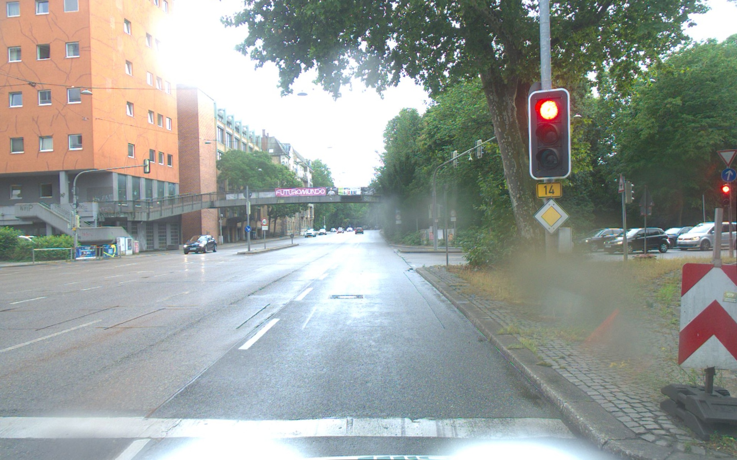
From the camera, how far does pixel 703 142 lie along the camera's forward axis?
52923 millimetres

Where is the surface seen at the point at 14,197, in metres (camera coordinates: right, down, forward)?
(-34.79, -2.66, 59.81)

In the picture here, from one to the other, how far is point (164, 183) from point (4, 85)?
18.0m

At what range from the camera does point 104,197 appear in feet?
191

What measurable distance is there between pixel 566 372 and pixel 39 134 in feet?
196

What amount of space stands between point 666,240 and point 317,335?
32.7 meters

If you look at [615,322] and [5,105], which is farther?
[5,105]

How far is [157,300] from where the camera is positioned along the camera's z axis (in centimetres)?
1431

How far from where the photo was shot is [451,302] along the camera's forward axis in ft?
42.0

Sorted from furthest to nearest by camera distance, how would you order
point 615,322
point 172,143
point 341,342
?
1. point 172,143
2. point 615,322
3. point 341,342

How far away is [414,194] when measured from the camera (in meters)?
60.6

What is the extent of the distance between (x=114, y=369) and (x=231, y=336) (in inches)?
93.7

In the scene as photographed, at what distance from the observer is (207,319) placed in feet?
35.6

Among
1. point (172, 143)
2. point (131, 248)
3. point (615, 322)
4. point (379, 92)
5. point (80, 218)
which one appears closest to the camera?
point (615, 322)

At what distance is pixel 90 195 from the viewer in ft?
192

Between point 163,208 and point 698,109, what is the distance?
5081 cm

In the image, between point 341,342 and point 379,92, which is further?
point 379,92

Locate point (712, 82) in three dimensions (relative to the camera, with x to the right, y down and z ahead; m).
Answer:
(29.73, -12.06, 54.50)

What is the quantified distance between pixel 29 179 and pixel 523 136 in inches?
2075

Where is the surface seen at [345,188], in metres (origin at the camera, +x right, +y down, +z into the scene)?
(-3.49, -4.36, 74.64)

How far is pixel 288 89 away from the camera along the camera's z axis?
62.1 feet

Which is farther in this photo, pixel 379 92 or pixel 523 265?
pixel 379 92

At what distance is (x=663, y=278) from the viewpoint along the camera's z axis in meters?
17.1
